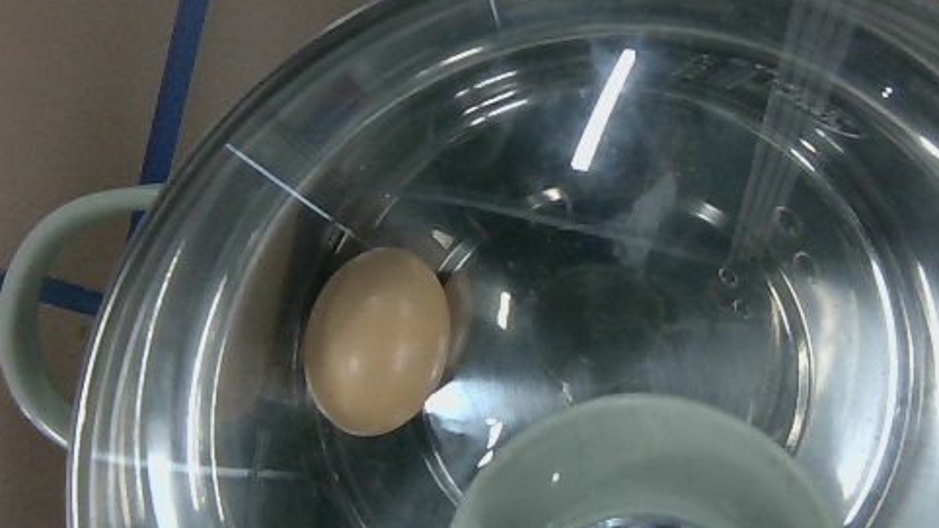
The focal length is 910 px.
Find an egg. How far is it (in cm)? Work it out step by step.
Position in the image: (378, 326)
Opposite edges: (376, 250), (376, 433)
Apparent size = 433 - 250 = 183 px
Real size ≈ 5.5 cm
Distance from the camera = focal length · real size / apparent size = 910 · 5.5 / 183 = 27.3 cm
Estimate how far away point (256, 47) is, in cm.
32.9
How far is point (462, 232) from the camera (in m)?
0.275
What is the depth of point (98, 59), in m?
0.330
